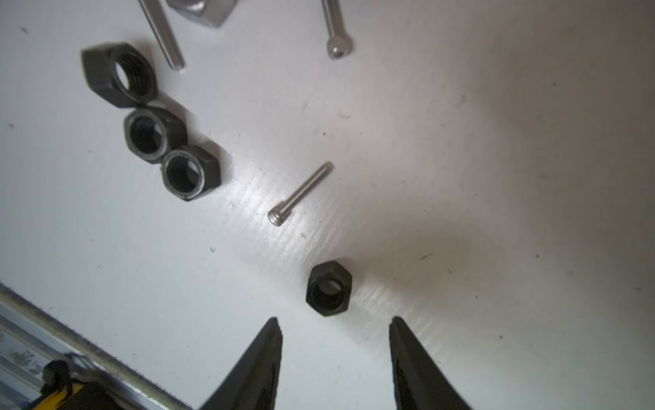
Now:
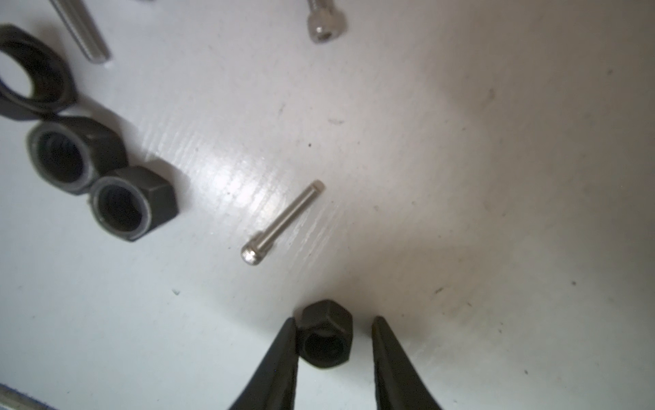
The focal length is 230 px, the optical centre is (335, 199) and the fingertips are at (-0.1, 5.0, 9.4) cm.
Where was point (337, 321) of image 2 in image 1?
[339, 275]
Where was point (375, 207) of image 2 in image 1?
[373, 184]
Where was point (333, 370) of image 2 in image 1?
[334, 318]
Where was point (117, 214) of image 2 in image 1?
[179, 179]
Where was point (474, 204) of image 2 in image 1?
[451, 185]
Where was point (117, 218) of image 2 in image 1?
[179, 182]
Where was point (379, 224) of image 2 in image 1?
[376, 198]
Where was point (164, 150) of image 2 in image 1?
[215, 134]
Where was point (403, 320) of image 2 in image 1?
[395, 283]
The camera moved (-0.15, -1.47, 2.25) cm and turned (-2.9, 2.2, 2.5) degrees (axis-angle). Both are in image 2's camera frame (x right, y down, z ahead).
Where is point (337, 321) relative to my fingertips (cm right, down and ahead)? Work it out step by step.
Match in image 1: (339, 275)
Lens distortion: small
With the camera's turn undone = (339, 275) rotated by (2.9, -2.2, -2.5) degrees = (333, 262)
Disparity in y = 262 − 321 = -59 px
Pixels from centre = 262 − 199 = 63 px
Depth = (focal length × move down − pixels from centre × move ahead) ÷ disparity = (230 × (-1.47) − 63 × 2.25) ÷ (-59) = (-338.1 − 141.75) ÷ (-59) = -479.85 ÷ (-59) = 8.1 cm
Right of the camera ≈ 0.1 cm
Down from the camera ≈ 4.1 cm
From the fingertips = (right, down, depth) − fingertips = (0.1, 4.1, 8.1) − (-0.1, 5.0, 9.4) = (0.2, -0.9, -1.3) cm
Between the fingers? maybe
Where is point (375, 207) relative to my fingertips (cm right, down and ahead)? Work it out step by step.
Match in image 1: (373, 184)
Lens distortion: small
With the camera's turn undone = (373, 184) rotated by (2.9, -2.2, -2.5) degrees = (363, 171)
Disparity in y = 171 − 207 = -36 px
Pixels from centre = 171 − 199 = -28 px
Depth = (focal length × move down − pixels from centre × move ahead) ÷ disparity = (230 × (-1.47) − (-28) × 2.25) ÷ (-36) = (-338.1 − (-63)) ÷ (-36) = -275.1 ÷ (-36) = 7.6 cm
Right of the camera = (x − centre x) × depth ÷ focal length = (375 − 335) × 7.6 ÷ 230 = 1.3 cm
Down from the camera = (y − centre y) × depth ÷ focal length = (207 − 199) × 7.6 ÷ 230 = 0.3 cm
From the fingertips = (right, down, depth) − fingertips = (1.3, 0.3, 7.6) − (-0.1, 5.0, 9.4) = (1.4, -4.7, -1.8) cm
Between the fingers? no
